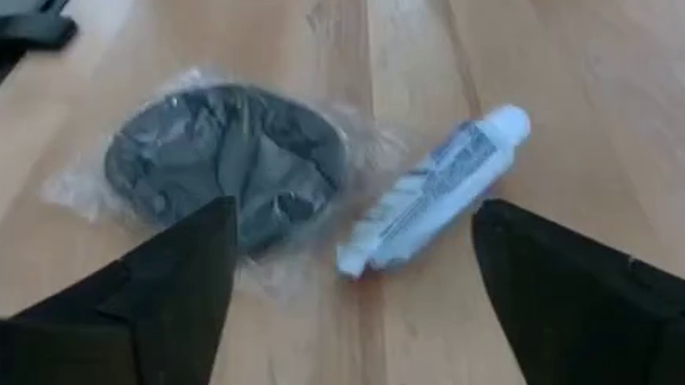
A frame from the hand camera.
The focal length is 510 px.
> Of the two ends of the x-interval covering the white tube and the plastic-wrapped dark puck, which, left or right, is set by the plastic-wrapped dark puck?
Left.
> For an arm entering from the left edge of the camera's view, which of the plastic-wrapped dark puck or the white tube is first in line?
The plastic-wrapped dark puck.
